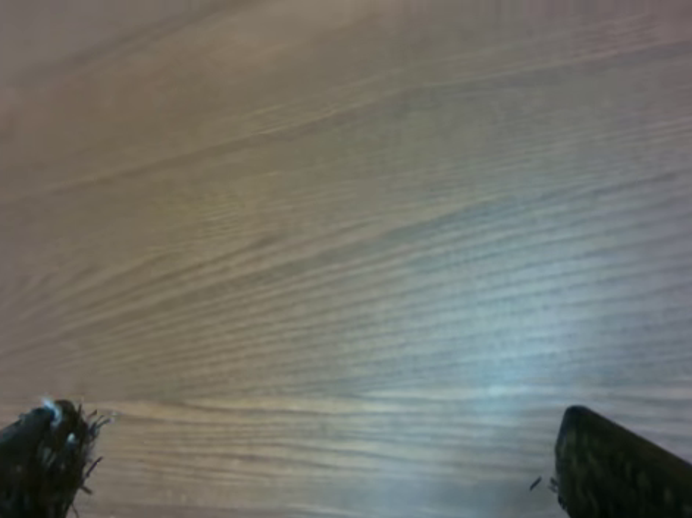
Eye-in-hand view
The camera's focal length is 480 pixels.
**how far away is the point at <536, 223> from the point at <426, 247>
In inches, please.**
2.8 inches

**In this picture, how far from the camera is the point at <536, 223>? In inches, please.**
12.1 inches

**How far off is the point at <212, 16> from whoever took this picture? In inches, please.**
18.1 inches

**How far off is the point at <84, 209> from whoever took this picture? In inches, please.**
17.6 inches

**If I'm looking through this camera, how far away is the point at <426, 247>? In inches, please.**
12.9 inches

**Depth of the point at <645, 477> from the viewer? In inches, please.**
2.8 inches

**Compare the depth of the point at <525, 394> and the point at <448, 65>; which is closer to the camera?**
the point at <525, 394>

